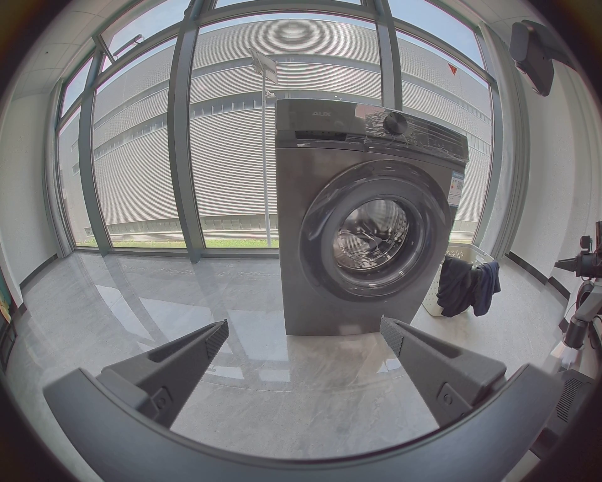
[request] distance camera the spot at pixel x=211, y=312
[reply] About 770 mm.
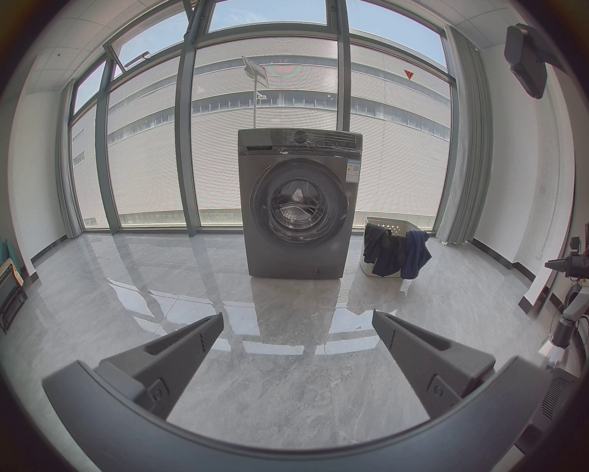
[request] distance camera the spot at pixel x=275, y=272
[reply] About 964 mm.
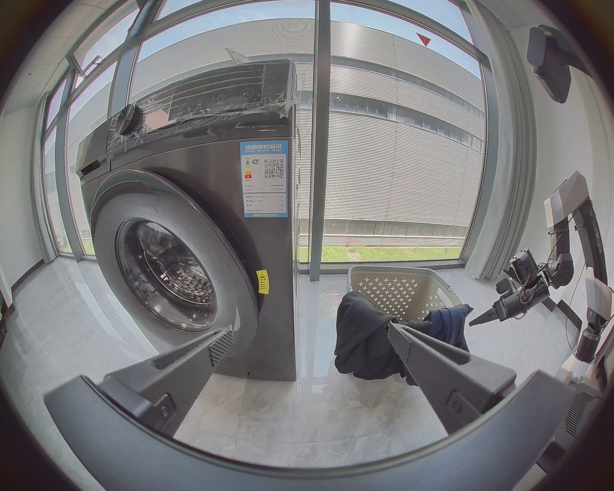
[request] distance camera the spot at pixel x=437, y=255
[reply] About 1273 mm.
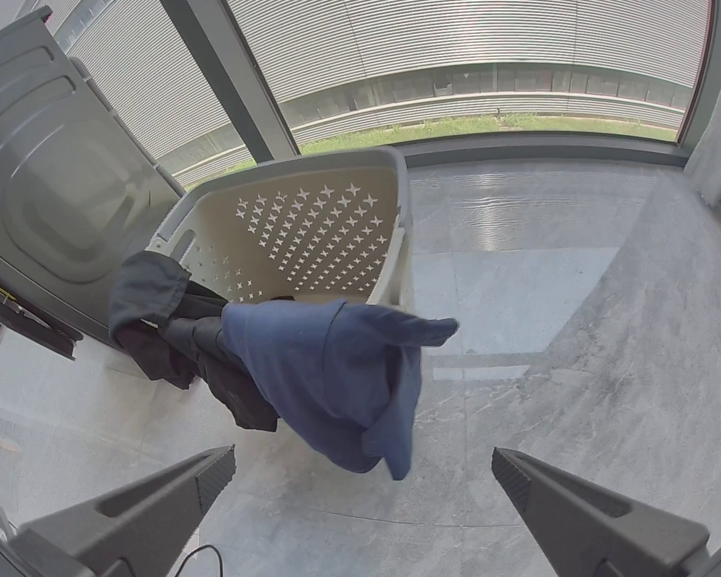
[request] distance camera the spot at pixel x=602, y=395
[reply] About 389 mm.
